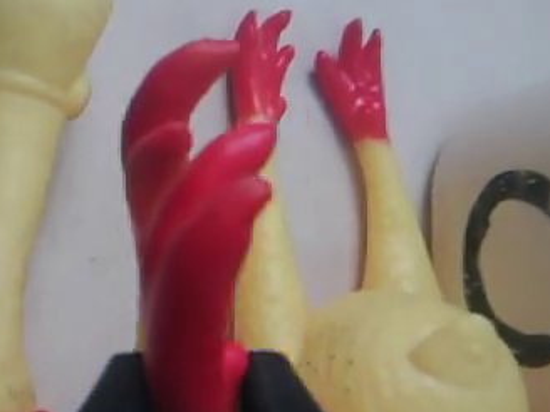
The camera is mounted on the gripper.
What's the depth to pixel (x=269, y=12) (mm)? ~304 millimeters.
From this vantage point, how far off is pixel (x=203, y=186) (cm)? ~10.1 centimeters.
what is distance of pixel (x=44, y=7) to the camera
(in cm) ~20.3 centimeters.
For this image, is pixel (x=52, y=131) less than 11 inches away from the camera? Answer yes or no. Yes.
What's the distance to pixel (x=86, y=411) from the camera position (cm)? ~9.7 centimeters.
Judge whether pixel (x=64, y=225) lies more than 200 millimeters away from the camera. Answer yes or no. Yes.
